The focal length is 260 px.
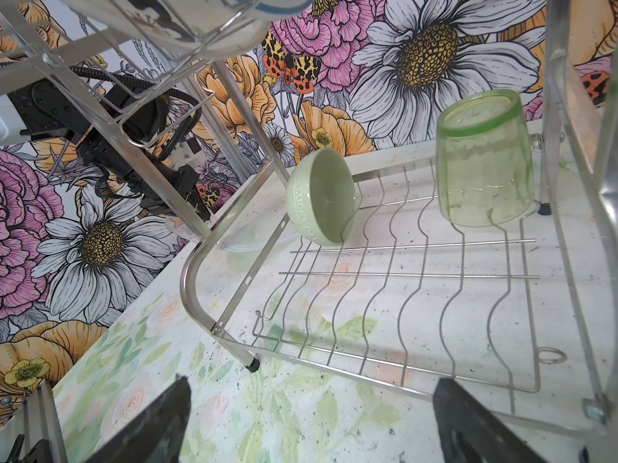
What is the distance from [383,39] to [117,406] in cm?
72.3

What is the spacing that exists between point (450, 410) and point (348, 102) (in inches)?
23.67

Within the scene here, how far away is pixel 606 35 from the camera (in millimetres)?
343

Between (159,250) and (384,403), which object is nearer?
(384,403)

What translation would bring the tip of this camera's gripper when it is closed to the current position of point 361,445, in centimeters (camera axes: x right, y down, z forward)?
(4.5, 11.9, 12.5)

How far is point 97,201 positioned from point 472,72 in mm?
832

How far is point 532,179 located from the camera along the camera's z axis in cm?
23.4

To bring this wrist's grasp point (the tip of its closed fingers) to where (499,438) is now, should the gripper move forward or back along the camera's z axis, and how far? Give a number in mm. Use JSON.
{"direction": "back", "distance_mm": 29}

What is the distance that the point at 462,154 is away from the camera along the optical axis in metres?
0.224

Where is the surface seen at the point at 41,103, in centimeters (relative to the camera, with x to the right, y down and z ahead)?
(-30.3, -13.5, 30.7)

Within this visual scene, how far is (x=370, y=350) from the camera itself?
27.1cm

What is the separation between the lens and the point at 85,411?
0.432 m

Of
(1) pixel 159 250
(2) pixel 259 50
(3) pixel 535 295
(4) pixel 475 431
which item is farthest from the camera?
(1) pixel 159 250

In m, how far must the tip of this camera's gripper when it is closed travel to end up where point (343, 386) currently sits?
0.195

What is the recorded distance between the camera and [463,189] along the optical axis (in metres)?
0.239

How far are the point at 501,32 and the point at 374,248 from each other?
350 millimetres

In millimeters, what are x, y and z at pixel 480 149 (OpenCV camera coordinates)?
(141, -62, 215)

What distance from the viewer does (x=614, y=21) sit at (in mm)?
333

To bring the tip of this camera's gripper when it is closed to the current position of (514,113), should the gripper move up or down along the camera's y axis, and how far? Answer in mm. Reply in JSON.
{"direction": "up", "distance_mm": 140}

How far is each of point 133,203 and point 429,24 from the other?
2.469 ft

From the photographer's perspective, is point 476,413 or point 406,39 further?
point 406,39

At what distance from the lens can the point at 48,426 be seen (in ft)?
1.485

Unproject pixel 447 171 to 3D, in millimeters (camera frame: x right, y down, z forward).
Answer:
(129, -51, 242)

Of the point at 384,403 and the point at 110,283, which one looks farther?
the point at 110,283

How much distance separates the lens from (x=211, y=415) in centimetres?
31.0

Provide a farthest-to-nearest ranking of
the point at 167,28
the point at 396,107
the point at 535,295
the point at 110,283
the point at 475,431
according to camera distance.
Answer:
the point at 110,283, the point at 396,107, the point at 535,295, the point at 167,28, the point at 475,431

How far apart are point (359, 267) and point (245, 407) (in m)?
0.213
